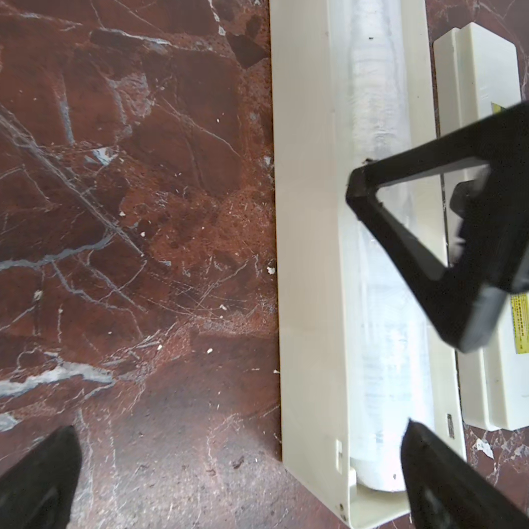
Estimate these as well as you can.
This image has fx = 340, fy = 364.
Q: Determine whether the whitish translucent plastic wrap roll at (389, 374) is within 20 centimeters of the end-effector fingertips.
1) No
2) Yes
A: 2) Yes
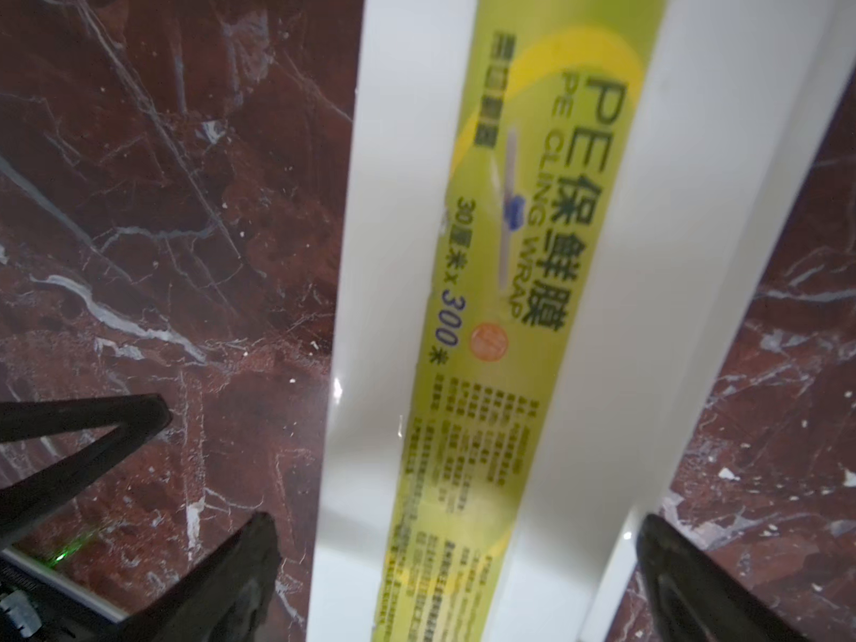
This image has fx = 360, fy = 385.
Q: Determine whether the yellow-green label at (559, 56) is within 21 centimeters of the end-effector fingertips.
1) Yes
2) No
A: 1) Yes
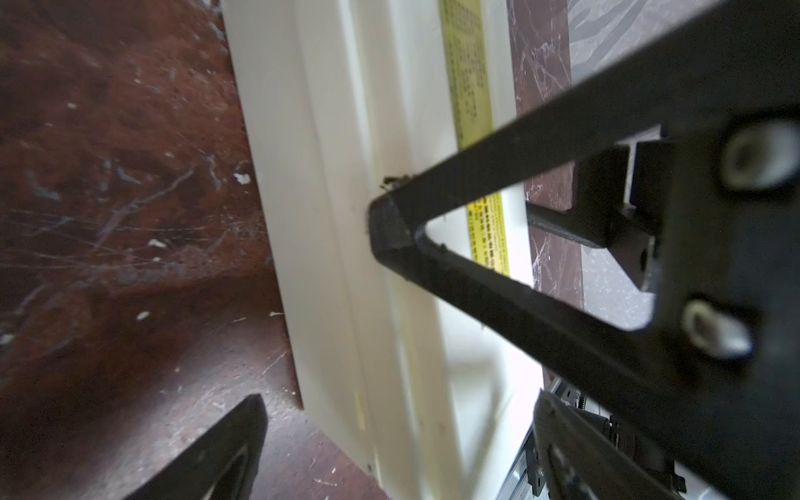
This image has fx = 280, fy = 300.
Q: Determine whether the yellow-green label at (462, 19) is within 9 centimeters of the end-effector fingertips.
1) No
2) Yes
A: 1) No
